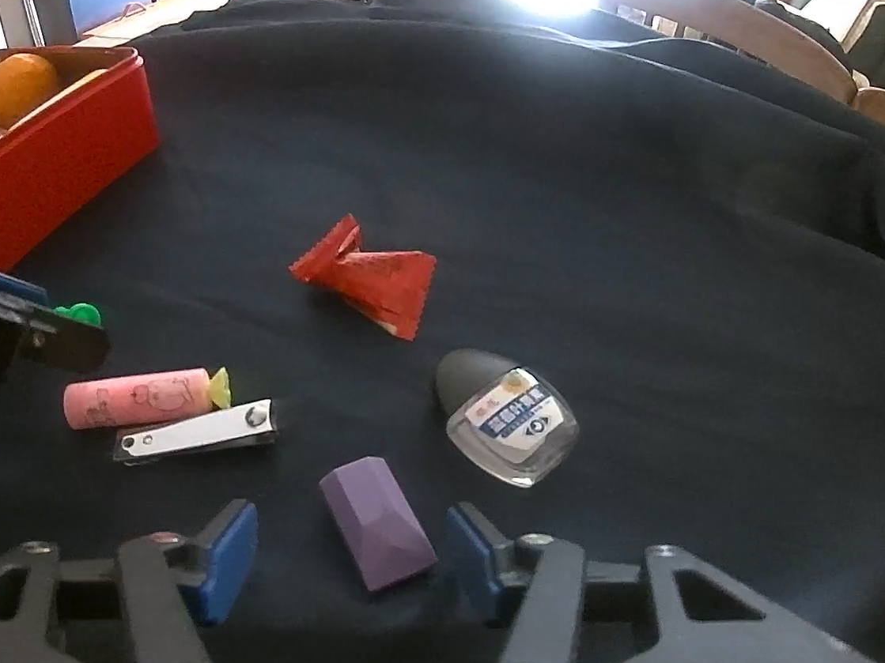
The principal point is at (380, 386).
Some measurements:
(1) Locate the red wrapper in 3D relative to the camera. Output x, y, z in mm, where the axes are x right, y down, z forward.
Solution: (5, -39, 223)
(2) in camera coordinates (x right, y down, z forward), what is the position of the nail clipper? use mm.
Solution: (-51, 18, 187)
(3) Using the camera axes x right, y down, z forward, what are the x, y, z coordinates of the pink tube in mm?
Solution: (-73, 6, 193)
